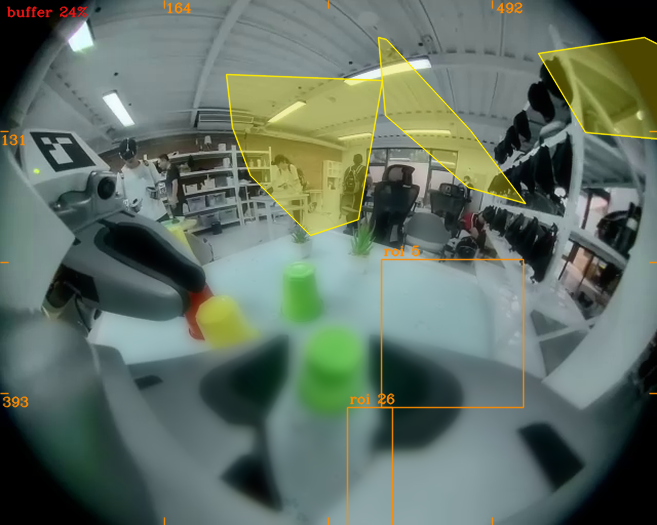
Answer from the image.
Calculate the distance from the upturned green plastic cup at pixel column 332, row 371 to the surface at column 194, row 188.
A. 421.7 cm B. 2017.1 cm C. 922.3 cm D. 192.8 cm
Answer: A
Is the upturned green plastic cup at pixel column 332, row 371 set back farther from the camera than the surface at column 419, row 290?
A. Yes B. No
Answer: B
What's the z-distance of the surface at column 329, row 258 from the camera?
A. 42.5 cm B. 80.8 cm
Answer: A
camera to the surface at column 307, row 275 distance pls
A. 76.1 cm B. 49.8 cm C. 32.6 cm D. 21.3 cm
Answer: D
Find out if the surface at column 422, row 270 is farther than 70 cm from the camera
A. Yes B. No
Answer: B
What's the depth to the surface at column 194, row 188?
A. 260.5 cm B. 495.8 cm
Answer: A
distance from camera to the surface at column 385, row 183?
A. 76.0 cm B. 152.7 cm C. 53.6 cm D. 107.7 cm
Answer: D
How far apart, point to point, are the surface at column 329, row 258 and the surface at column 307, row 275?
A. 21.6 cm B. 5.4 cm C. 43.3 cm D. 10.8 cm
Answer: A
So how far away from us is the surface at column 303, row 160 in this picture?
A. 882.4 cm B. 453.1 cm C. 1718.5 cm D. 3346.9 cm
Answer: B
